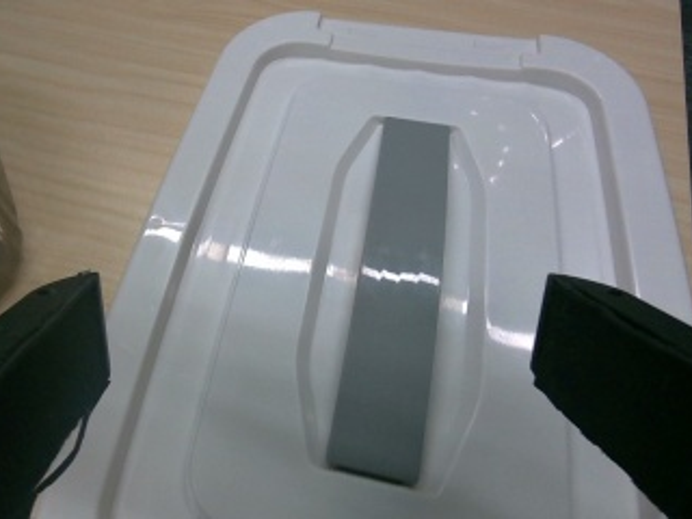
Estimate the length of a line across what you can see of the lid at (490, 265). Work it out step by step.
Actual span ≈ 17.6 cm
Opposite edges: (130, 265), (684, 265)
Span in pixels = 684 − 130 = 554 px
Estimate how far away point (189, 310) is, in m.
0.151
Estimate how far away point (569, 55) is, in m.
0.191
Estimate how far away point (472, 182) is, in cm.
16.8
